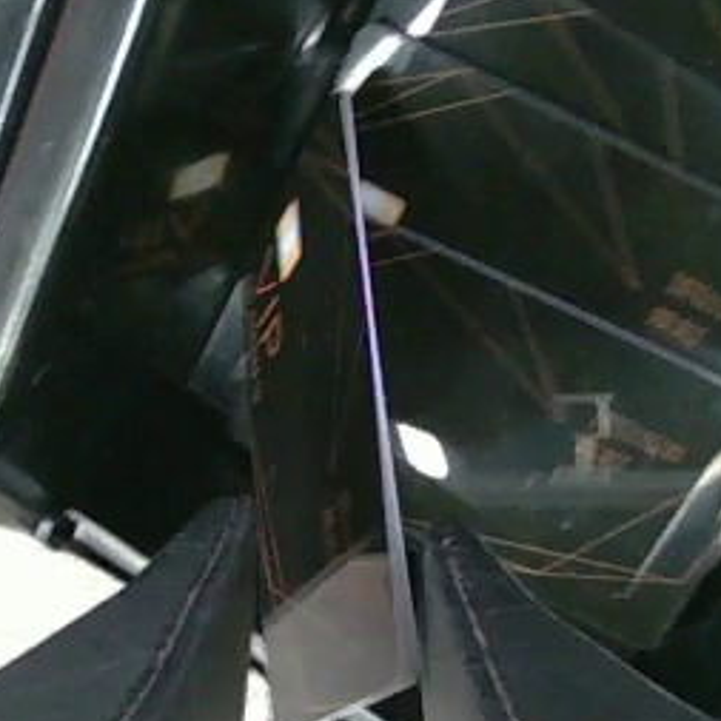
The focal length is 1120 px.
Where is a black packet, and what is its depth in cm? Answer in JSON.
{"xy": [514, 189], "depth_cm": 16.6}
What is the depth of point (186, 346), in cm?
19.9
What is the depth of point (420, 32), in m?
0.160
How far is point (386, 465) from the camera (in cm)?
13.6
